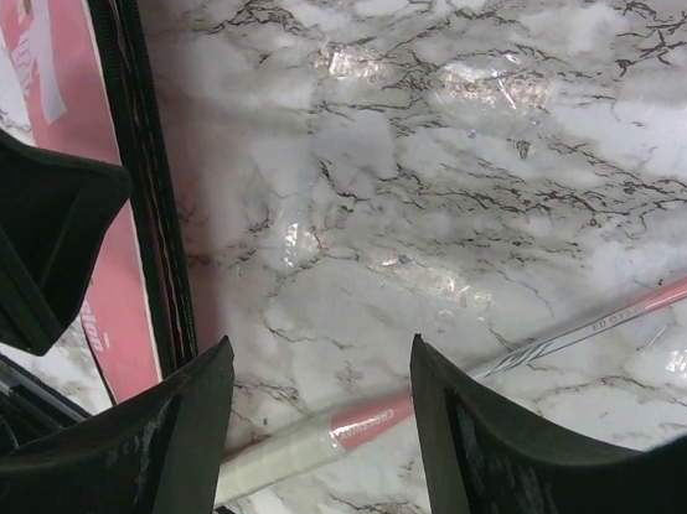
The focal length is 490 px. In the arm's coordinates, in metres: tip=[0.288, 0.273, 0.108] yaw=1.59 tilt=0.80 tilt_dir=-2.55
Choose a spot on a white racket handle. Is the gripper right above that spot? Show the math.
White racket handle: pixel (308, 447)
Where the gripper would land: (424, 291)
Offset right in the picture ≈ -0.056 m
Offset up in the picture ≈ -0.086 m
Picture right, in the arm's axes = (cos(yaw), sin(yaw)) = (cos(1.59), sin(1.59)) = (-0.019, 1.000)
Picture up, in the arm's axes = (-sin(yaw), cos(yaw)) = (-1.000, -0.019)
Move = offset right × picture right + offset up × picture up = -0.056 × (-0.019, 1.000) + (-0.086) × (-1.000, -0.019) = (0.087, -0.054) m
Target = tip + move = (0.288, 0.273) + (0.087, -0.054) = (0.375, 0.219) m
Length of the move = √(0.087² + (-0.054)²) = 0.102 m
Lined up (within 0.02 m)? 0.102 ≥ 0.02, so no
